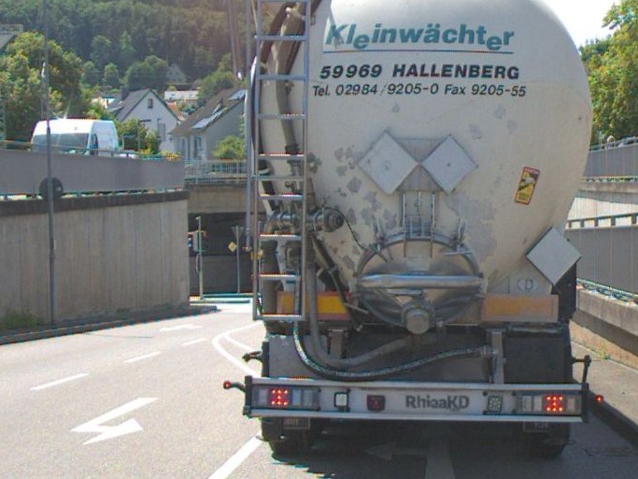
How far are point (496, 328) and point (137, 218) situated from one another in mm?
41544

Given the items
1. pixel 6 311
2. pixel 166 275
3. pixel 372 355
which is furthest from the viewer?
pixel 166 275

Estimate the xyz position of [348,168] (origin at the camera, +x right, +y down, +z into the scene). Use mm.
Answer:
(205, -454, 10206)

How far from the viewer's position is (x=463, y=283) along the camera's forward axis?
9.74 m

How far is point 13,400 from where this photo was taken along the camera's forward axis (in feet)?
59.8

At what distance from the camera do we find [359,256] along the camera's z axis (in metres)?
10.3

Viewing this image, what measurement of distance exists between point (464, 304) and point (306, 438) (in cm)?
252

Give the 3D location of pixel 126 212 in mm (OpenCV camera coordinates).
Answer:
(-6155, -812, 49570)

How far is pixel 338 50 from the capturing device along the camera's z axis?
1026 centimetres

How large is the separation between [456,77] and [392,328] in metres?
1.91

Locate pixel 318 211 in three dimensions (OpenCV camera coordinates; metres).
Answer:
(-0.01, -0.18, 10.31)

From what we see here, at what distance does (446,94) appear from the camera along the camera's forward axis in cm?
1009

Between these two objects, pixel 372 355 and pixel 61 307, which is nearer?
pixel 372 355

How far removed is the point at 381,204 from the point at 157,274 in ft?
149

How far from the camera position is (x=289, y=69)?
10368 millimetres

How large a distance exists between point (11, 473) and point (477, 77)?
460cm

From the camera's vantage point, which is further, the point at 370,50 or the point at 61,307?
the point at 61,307

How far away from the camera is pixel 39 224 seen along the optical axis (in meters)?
38.5

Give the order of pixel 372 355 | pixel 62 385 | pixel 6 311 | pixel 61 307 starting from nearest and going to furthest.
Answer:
1. pixel 372 355
2. pixel 62 385
3. pixel 6 311
4. pixel 61 307

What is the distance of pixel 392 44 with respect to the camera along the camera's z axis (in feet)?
33.4

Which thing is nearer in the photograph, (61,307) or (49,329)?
(49,329)

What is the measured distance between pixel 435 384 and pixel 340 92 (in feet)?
6.49

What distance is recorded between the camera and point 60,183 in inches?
1518
